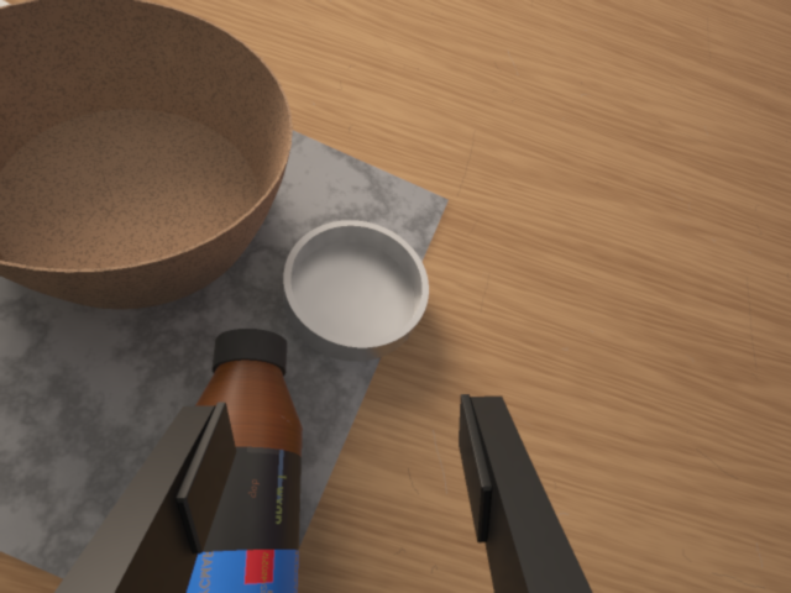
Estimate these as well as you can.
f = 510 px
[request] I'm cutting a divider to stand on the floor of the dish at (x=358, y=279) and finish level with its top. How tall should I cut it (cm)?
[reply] 1.6 cm
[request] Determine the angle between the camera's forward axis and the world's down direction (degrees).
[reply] 31°
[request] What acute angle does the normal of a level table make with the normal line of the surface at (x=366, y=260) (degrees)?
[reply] 0°
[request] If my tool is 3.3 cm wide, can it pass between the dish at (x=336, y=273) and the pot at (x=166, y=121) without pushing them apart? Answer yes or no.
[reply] no
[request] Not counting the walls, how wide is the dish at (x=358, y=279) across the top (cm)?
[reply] 6.5 cm
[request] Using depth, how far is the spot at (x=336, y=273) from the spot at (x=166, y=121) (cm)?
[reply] 13.1 cm
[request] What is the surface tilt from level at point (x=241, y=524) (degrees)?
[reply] 8°
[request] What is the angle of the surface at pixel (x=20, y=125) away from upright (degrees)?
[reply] 19°
